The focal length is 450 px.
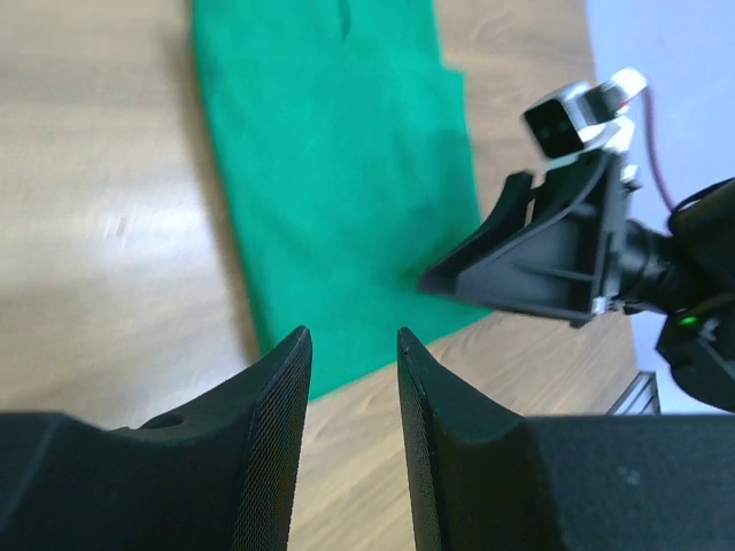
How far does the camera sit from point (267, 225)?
9.94 inches

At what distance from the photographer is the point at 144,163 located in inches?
8.47

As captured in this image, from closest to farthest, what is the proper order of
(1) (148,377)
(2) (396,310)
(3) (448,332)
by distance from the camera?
1. (1) (148,377)
2. (2) (396,310)
3. (3) (448,332)

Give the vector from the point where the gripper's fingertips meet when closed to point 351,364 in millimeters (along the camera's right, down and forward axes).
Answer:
(-6, 36, 144)

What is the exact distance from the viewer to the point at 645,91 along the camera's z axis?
619mm

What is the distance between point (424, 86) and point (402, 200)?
0.326 feet

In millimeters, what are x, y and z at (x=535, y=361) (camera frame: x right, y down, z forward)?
(172, 83, 465)

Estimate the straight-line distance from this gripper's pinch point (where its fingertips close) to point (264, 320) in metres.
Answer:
0.115

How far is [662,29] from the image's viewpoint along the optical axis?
595mm

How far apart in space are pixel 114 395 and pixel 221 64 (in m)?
0.173

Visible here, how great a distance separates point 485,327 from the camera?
405 mm

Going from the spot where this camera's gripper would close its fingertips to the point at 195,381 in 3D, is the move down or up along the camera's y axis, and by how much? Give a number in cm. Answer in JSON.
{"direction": "down", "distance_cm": 3.2}

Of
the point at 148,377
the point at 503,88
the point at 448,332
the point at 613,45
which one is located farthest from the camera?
the point at 613,45

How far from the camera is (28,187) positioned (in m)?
0.183

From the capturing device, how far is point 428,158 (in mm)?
353

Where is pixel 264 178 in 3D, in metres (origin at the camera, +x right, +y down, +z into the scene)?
(-0.059, -0.057, 0.252)

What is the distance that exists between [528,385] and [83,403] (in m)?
0.390

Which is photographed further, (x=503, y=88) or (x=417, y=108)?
(x=503, y=88)

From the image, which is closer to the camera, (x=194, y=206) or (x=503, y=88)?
(x=194, y=206)

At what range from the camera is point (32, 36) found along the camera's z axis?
188 mm

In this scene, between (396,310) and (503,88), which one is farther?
(503,88)

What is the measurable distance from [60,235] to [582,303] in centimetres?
26.1

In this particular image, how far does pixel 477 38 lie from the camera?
42.2 cm

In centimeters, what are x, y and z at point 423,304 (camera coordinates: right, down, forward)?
(4.0, 1.8, 34.3)

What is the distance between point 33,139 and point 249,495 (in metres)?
0.189

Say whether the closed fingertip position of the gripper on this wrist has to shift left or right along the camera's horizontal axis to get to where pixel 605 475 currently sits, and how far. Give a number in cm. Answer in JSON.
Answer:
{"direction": "right", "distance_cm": 2.2}

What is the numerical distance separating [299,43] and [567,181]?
180 mm
